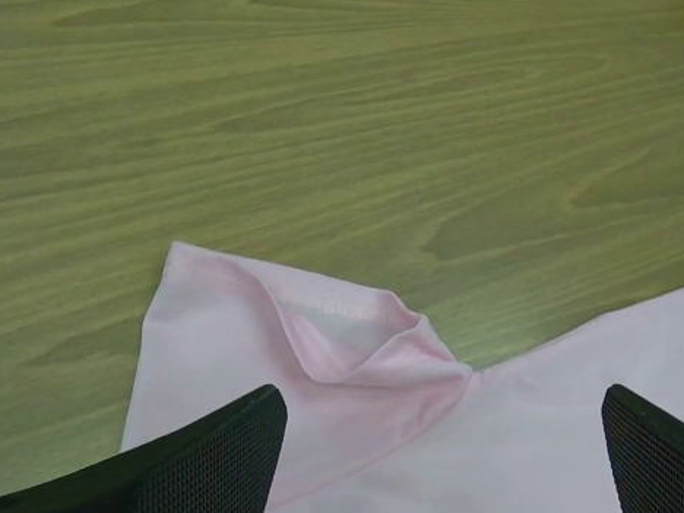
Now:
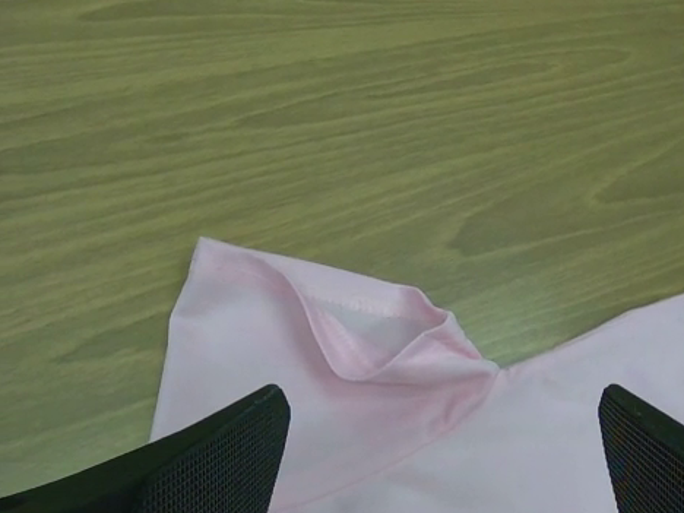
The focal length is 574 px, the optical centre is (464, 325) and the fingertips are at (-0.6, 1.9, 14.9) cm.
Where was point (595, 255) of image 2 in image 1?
[570, 258]
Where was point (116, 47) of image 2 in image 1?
[90, 53]
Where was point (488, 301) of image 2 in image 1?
[463, 305]
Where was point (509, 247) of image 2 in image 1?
[485, 251]
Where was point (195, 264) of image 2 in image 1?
[169, 268]
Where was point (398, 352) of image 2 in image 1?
[371, 355]
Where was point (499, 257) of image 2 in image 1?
[474, 261]
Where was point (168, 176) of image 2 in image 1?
[143, 180]
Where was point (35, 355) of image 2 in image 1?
[6, 359]
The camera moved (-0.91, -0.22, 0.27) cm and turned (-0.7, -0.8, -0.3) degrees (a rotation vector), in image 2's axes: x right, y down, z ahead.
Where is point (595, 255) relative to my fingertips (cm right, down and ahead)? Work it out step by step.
In image 1: (570, 258)
Lens distortion: small
Corrected for the turn = (570, 258) rotated by (0.7, 0.8, 0.3) degrees = (579, 251)
Shift in x = 579 − 595 = -16 px
Pixels from centre = 579 − 464 = 115 px
Depth = (focal length × move right − pixels from centre × move ahead) ÷ shift = (574 × (-0.91) − 115 × 0.27) ÷ (-16) = (-522.34 − 31.05) ÷ (-16) = -553.39 ÷ (-16) = 34.6 cm
Right of the camera = (x − centre x) × depth ÷ focal length = (595 − 464) × 34.6 ÷ 574 = 7.9 cm
Down from the camera = (y − centre y) × depth ÷ focal length = (255 − 325) × 34.6 ÷ 574 = -4.2 cm
Offset = (right, down, depth) − fingertips = (7.9, -4.2, 34.6) − (-0.6, 1.9, 14.9) = (8.5, -6.1, 19.7) cm
Would closing now pinch that exact spot? no
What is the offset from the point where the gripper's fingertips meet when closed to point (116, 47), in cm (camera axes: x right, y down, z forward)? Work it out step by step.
In image 1: (90, 53)
Lens distortion: small
Corrected for the turn = (90, 53) rotated by (0.7, 0.8, 0.3) degrees = (101, 45)
Shift in x = 101 − 116 = -15 px
Pixels from centre = 101 − 464 = -363 px
Depth = (focal length × move right − pixels from centre × move ahead) ÷ shift = (574 × (-0.91) − (-363) × 0.27) ÷ (-15) = (-522.34 − (-98.01)) ÷ (-15) = -424.33 ÷ (-15) = 28.3 cm
Right of the camera ≈ -17.4 cm
Down from the camera ≈ -13.9 cm
Offset = (right, down, depth) − fingertips = (-17.4, -13.9, 28.3) − (-0.6, 1.9, 14.9) = (-16.8, -15.8, 13.4) cm
Would closing now pinch that exact spot? no
